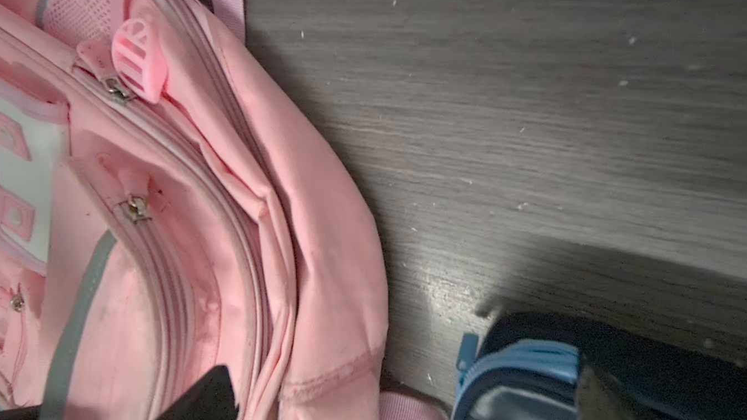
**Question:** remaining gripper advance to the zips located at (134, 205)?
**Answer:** approx. 93 mm

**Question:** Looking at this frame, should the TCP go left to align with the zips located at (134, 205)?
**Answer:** yes

